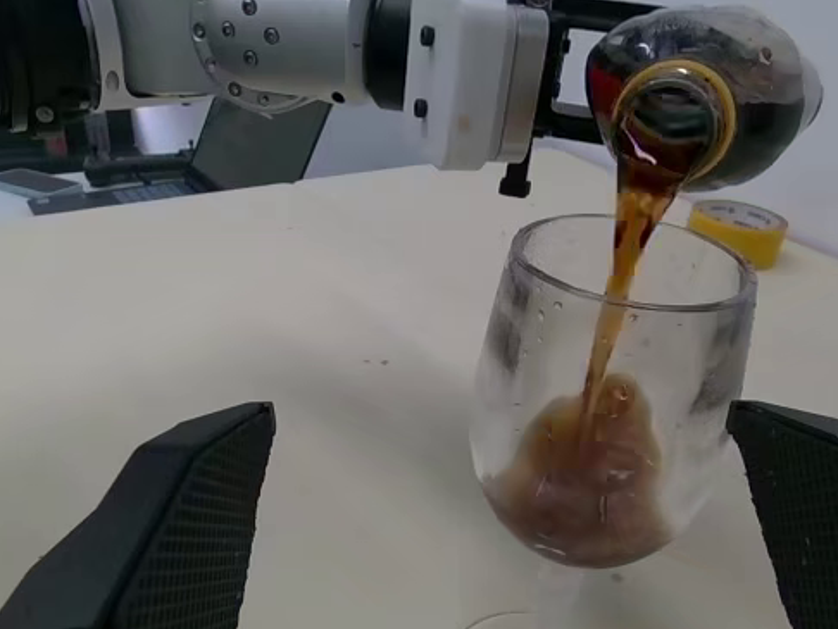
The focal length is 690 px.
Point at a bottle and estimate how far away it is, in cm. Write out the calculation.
Position in the image: (719, 78)
Edge pixels: (600, 129), (806, 60)
Apparent size = √((806 − 600)² + (129 − 60)²) = 217 px
Physical size ≈ 5.5 cm
Depth = focal length × physical size / apparent size = 690 × 5.5 / 217 = 17.5 cm
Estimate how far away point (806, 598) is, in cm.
8.3
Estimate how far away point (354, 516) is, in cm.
31.5
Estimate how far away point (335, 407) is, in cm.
38.3
